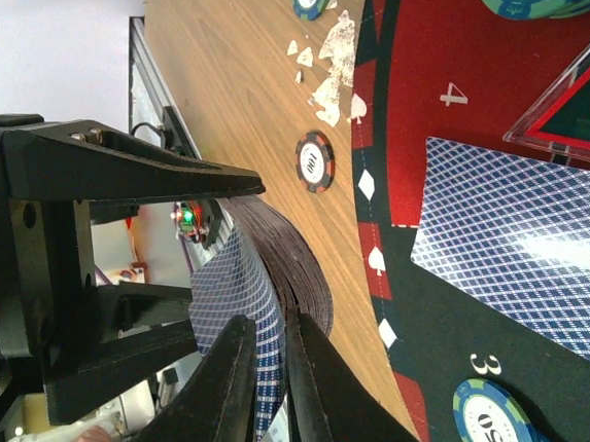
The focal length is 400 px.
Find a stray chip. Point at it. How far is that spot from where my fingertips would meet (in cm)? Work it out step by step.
Where the fingertips would meet: at (271, 335), depth ≈ 9.6 cm
Stray chip: at (314, 154), depth ≈ 25.8 cm
Ahead = object depth - fingertip depth = 25.8 - 9.6 = 16.2 cm
Right of the fingertips ≈ 2.8 cm
Down from the fingertips ≈ -6.0 cm
Distance = √(ahead² + right² + down²) = √(16.2² + 2.8² + (-6.0)²) = 17.5 cm
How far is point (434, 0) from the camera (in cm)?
16.5
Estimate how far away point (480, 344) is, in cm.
17.2
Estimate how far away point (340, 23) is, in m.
0.222
